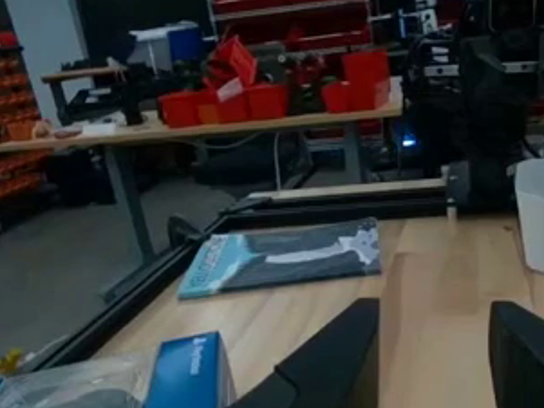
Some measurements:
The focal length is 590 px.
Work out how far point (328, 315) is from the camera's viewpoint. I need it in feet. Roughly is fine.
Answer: 2 feet
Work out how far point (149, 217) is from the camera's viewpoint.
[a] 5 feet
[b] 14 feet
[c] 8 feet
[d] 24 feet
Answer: b
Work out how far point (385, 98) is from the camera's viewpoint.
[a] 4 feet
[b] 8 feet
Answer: b
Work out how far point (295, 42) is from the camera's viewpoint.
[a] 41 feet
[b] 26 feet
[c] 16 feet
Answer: c
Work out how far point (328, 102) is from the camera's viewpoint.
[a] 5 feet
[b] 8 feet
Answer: b
